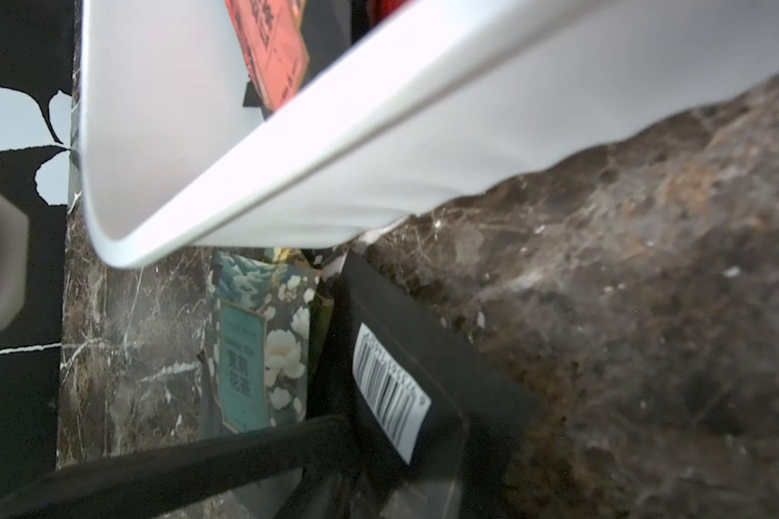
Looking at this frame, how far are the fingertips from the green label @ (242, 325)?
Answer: 8.1 cm
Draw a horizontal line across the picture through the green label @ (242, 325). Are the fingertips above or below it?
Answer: below
